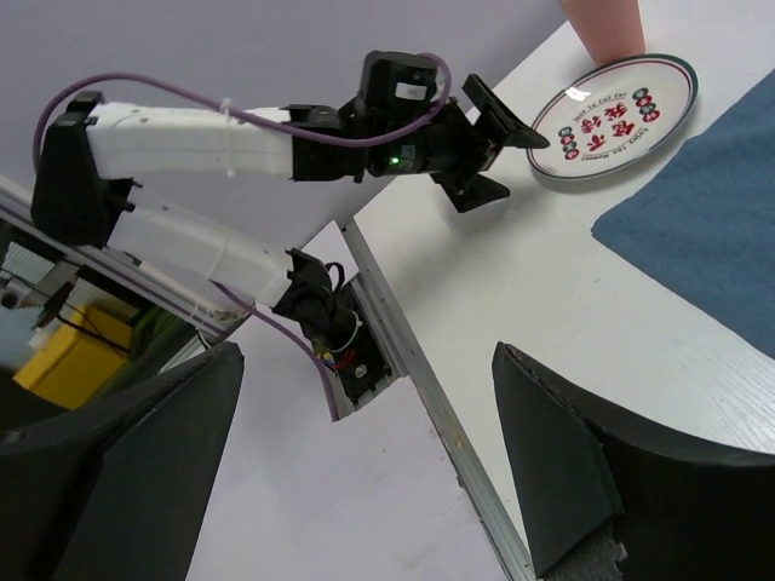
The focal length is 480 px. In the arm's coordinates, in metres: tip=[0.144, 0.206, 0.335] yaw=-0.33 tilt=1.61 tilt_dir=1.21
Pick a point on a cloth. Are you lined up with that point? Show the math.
Cloth: pixel (698, 229)
Spot straight below the gripper: (643, 557)
Gap right in the picture: about 0.140 m
Gap up in the picture: about 0.260 m
Picture right, in the arm's axes = (cos(yaw), sin(yaw)) = (cos(-0.33), sin(-0.33)) = (0.946, -0.324)
Picture up, in the arm's axes = (-sin(yaw), cos(yaw)) = (0.324, 0.946)
Move = gap right * picture right + gap up * picture up = 0.140 * (0.946, -0.324) + 0.260 * (0.324, 0.946) = (0.217, 0.201) m
Target = tip + move = (0.144, 0.206) + (0.217, 0.201) = (0.361, 0.407) m
Distance to move = sqrt(0.217^2 + 0.201^2) = 0.296 m
Lined up (within 0.02 m)? 0.296 >= 0.02, so no
